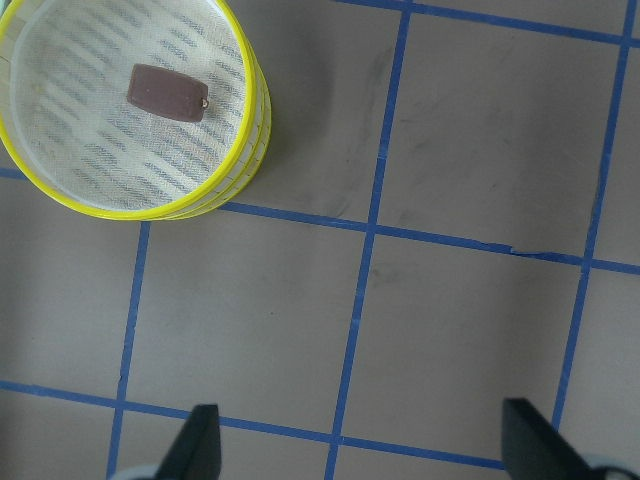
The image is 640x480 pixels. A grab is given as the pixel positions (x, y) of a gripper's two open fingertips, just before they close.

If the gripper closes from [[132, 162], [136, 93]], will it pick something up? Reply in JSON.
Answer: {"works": false, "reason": "finger_hits_object"}

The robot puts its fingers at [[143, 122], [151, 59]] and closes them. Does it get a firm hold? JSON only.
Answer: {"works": true}

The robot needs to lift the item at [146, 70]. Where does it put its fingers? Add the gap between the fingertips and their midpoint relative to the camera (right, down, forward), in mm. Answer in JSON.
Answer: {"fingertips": [[155, 130], [173, 57]], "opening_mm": 65, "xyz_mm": [-141, -124, 402]}

